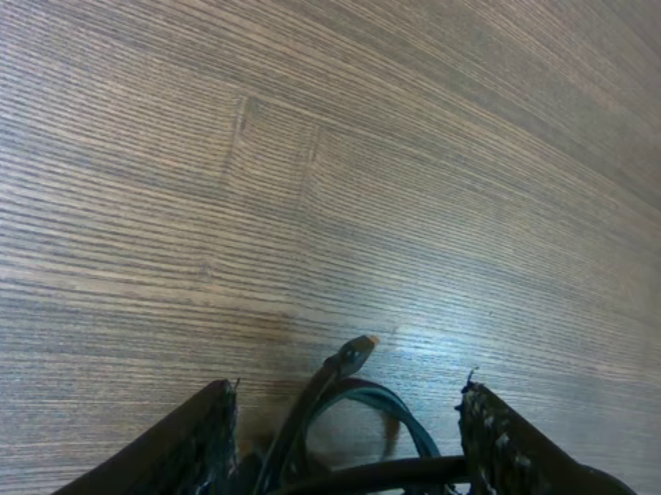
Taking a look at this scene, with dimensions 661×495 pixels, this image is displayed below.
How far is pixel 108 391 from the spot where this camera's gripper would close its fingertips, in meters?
0.118

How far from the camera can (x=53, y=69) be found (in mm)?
165

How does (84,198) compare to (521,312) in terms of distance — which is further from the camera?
(521,312)

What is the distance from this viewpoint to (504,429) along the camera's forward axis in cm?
7.1

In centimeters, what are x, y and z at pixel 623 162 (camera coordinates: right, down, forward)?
(23.4, -6.8, 34.2)

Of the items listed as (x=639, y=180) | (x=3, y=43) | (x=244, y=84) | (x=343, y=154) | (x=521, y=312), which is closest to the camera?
(x=3, y=43)

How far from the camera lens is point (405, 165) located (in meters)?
0.239

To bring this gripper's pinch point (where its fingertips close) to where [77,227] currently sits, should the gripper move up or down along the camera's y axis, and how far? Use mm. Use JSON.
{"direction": "up", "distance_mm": 41}

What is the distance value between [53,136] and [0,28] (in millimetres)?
39

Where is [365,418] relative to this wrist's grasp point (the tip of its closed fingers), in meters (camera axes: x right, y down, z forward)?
(0.014, 0.053, 0.130)

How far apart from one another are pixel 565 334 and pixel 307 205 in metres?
0.215

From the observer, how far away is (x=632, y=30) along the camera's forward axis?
35.2 cm

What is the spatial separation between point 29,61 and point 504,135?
0.804ft

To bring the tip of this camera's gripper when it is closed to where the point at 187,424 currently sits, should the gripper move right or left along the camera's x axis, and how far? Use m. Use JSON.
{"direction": "left", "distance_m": 0.027}

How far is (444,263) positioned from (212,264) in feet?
0.424

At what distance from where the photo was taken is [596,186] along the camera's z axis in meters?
0.324

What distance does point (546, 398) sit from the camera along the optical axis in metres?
0.293

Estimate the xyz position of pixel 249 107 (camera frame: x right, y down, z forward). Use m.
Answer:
(-0.035, -0.062, 0.200)

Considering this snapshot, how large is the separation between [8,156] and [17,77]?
1.09 inches

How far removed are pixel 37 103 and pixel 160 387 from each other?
0.114 meters

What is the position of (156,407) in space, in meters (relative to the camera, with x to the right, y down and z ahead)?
(-0.068, 0.063, 0.179)

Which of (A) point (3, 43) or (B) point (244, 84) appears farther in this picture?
(B) point (244, 84)

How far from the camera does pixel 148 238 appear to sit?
0.587ft

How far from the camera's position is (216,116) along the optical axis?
19.3cm

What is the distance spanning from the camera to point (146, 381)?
7.00 inches

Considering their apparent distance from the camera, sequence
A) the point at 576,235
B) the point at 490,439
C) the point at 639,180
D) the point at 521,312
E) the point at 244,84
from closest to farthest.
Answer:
1. the point at 490,439
2. the point at 244,84
3. the point at 521,312
4. the point at 576,235
5. the point at 639,180

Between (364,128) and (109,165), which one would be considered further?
(364,128)
